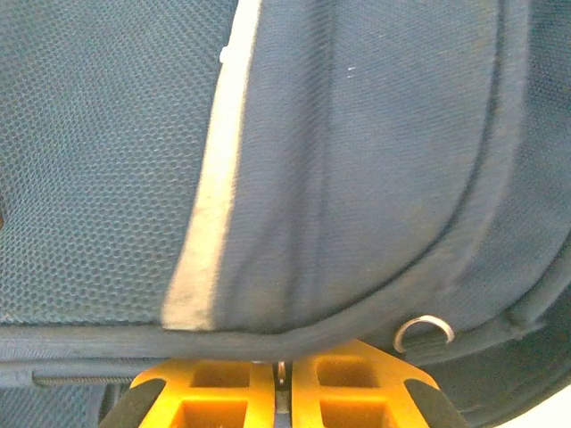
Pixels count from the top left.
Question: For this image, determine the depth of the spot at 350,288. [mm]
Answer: Depth: 77 mm.

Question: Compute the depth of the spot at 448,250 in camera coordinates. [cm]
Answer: About 8.0 cm from the camera.

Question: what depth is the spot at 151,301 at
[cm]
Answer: Somewhere near 7.2 cm.

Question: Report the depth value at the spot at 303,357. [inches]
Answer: I'd estimate 2.7 in.

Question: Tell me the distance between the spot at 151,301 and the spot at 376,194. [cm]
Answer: Roughly 5.4 cm in a straight line.

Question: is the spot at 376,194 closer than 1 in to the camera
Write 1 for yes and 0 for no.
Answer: 0

